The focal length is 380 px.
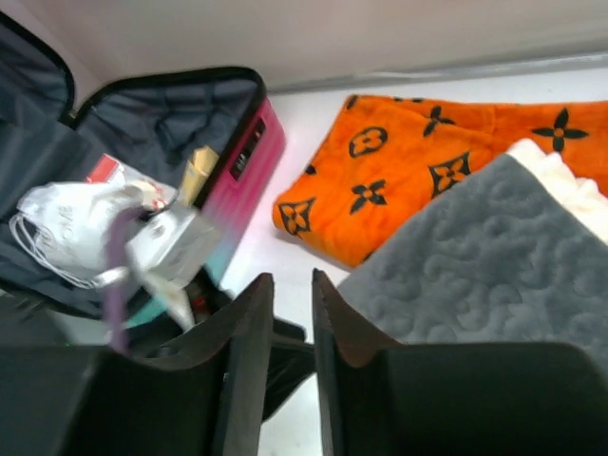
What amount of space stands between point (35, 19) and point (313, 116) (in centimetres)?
60.4

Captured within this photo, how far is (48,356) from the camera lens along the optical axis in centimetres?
3.3

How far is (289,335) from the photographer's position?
320 mm

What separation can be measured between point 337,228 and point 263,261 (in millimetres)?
120

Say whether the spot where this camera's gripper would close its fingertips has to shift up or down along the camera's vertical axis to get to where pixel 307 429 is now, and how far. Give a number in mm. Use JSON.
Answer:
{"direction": "down", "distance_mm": 178}

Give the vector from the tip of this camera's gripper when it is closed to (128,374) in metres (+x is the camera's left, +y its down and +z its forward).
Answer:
(0.014, -0.003, -0.108)

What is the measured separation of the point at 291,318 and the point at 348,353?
383mm

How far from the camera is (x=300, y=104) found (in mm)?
655

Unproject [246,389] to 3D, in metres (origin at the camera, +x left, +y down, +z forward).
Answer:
(0.016, 0.042, 0.100)

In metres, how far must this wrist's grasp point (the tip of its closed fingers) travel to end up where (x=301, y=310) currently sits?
0.303

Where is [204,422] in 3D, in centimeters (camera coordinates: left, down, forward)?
(1.7, 3.2, 6.2)

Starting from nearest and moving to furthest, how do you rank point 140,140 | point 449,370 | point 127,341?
point 449,370, point 127,341, point 140,140

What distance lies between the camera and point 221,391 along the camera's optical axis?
74 millimetres

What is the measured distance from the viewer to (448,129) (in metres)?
0.466

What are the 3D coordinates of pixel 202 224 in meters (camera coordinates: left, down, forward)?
(0.061, -0.004, 0.222)

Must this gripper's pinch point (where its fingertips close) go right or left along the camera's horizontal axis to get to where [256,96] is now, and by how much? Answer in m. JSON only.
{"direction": "left", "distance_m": 0.062}

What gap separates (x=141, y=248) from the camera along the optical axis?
0.212 metres

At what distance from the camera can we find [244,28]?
637 millimetres

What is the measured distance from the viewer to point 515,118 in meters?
0.442

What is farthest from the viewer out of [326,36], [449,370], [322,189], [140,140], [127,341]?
[140,140]

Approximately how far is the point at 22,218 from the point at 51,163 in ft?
0.544

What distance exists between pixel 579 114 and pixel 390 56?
0.985 ft

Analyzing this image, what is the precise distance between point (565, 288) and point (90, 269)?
544mm

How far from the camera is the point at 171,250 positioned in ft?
0.695

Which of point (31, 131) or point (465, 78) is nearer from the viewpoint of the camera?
point (465, 78)

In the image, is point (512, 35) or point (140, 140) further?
point (140, 140)

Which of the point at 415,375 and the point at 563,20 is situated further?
the point at 563,20
